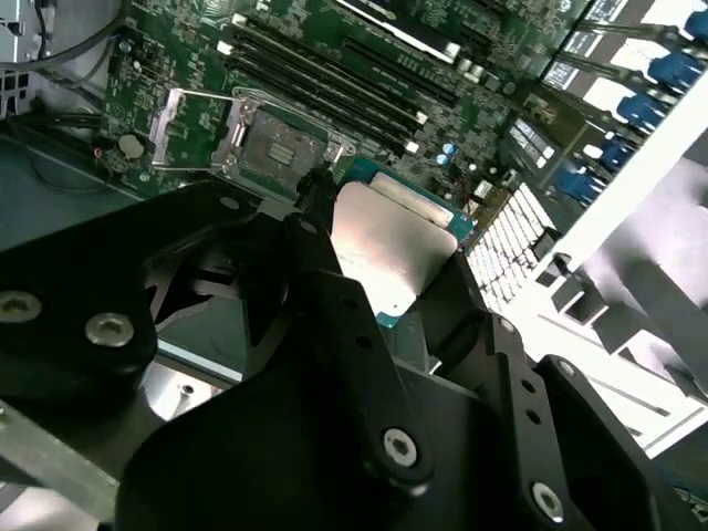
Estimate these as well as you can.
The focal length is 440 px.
the spot at (x=535, y=466) camera distance ... 0.074 metres
the spot at (x=54, y=314) camera distance ... 0.062 metres
the spot at (x=462, y=403) camera distance ... 0.089 metres
the spot at (x=156, y=287) camera distance ... 0.088 metres
the spot at (x=614, y=95) camera distance ... 0.316 metres
the spot at (x=688, y=158) camera distance ... 0.322 metres
real distance the spot at (x=462, y=403) to the spot at (x=614, y=95) ... 0.320 metres
spatial distance the spot at (x=535, y=466) to the spot at (x=156, y=287) ... 0.078 metres
